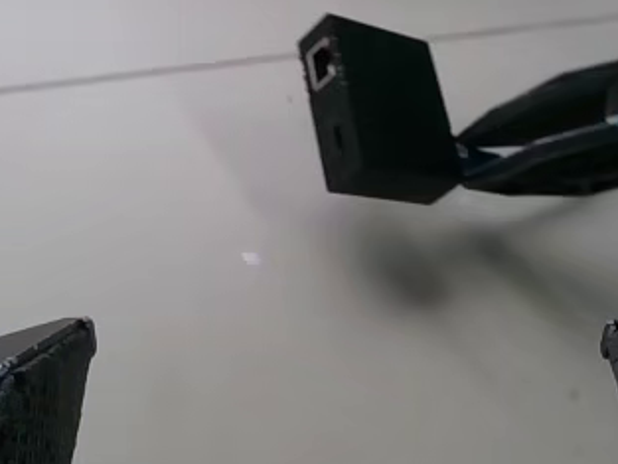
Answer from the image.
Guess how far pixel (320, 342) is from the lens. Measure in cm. Estimated at 22.5 cm.
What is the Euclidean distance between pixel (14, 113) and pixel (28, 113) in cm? Around 0.5 cm, point to point.
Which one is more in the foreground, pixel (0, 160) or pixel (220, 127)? Pixel (0, 160) is nearer.
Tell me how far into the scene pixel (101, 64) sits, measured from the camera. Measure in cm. Looks like 29.7 cm.
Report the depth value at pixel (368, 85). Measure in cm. Roughly 24.3 cm.
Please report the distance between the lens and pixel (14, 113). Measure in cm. I'd say 26.3 cm.
